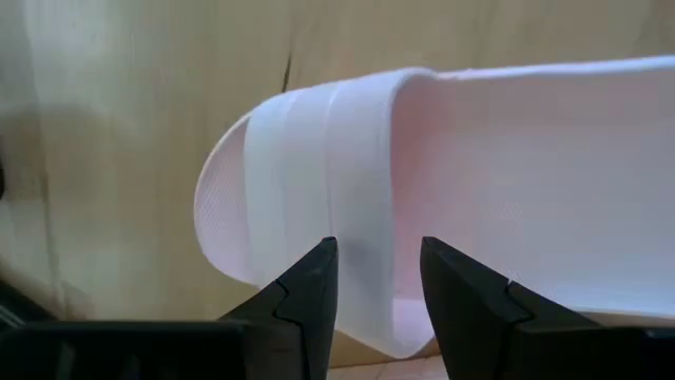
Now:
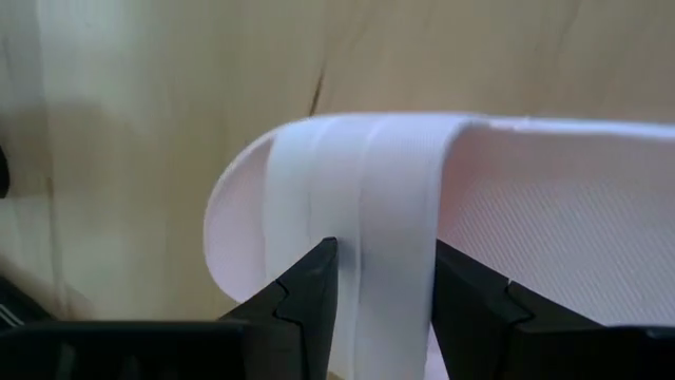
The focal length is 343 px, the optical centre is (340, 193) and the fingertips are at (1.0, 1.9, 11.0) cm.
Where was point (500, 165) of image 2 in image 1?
[446, 114]
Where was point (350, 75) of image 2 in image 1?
[315, 53]
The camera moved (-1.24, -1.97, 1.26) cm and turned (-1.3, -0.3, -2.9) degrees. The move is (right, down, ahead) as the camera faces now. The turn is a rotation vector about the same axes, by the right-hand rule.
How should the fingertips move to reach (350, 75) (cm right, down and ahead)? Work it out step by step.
In image 1: (315, 53)
Lens distortion: small
With the camera's turn undone = (315, 53) rotated by (1.3, 0.3, 2.9) degrees = (324, 43)
Shift in y = 43 − 75 = -32 px
Pixels from centre = 43 − 193 = -150 px
Depth = (focal length × move down − pixels from centre × move ahead) / shift = (343 × (-1.97) − (-150) × 1.26) / (-32) = (-675.71 − (-189)) / (-32) = -486.71 / (-32) = 15.2 cm
Right of the camera = (x − centre x) × depth / focal length = (350 − 340) × 15.2 / 343 = 0.4 cm
Down from the camera = (y − centre y) × depth / focal length = (75 − 193) × 15.2 / 343 = -5.2 cm
Offset = (right, down, depth) − fingertips = (0.4, -5.2, 15.2) − (1.0, 1.9, 11.0) = (-0.6, -7.1, 4.2) cm
Between the fingers? no
